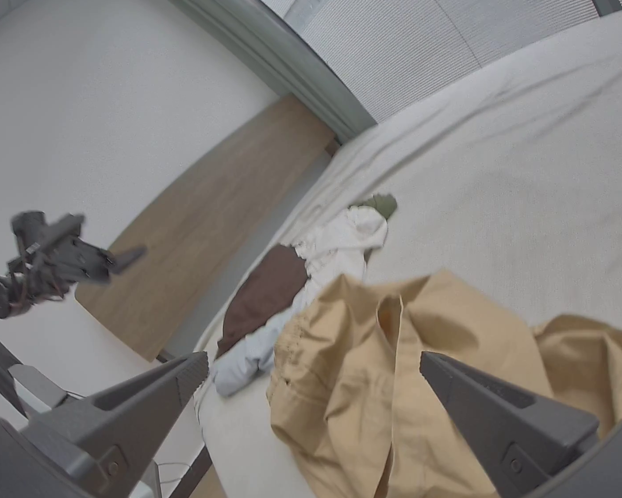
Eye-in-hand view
**How far from the camera would you say pixel x=252, y=145 is (centimetres)? No need to be exact. Don't use digits.**
One hundred five centimetres.

**is pixel x=121, y=328 closer than 160 centimetres to the camera
Answer yes or no.**
Yes.

**Tell me how far into the scene pixel x=296, y=404 sits, measured from the camera. I need it in centimetres. No need to be exact. Don't use digits.**
Twenty centimetres.

**Report the depth value at pixel x=385, y=293. I need it in centimetres. No need to be exact. Don't use digits.**
Twenty-five centimetres.

**Checking: how far is pixel x=182, y=160 from my camera right now (centimetres)? No need to be exact. Don't use digits.**
Ninety-one centimetres.

**What's the range from the camera to pixel x=475, y=268 (centimetres)? No need to be exact. Don't use digits.**
Twenty-four centimetres.

**Using depth, how far is pixel x=296, y=404 from pixel x=121, y=328 (centimetres)? No need to be exact. Don't use digits.**
Eighty-three centimetres.

**Estimate the distance that separates pixel x=252, y=145 and pixel x=385, y=293. I need it in centimetres. No need to be exact. Don't use digits.**
One hundred four centimetres.

